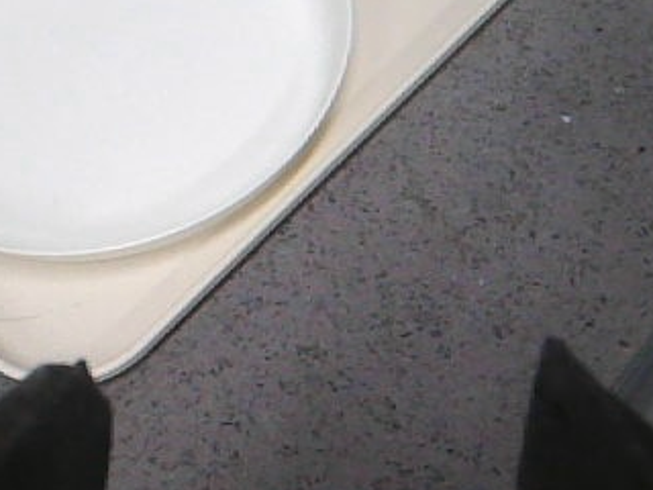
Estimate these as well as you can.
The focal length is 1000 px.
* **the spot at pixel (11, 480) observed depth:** 3.6 in.
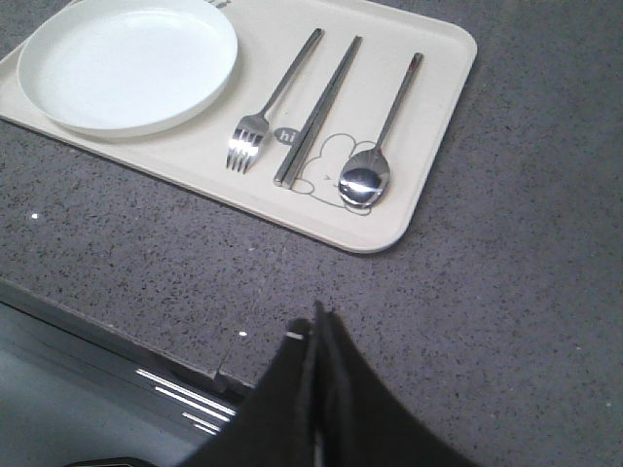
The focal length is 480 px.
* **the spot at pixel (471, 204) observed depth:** 14.1 in.
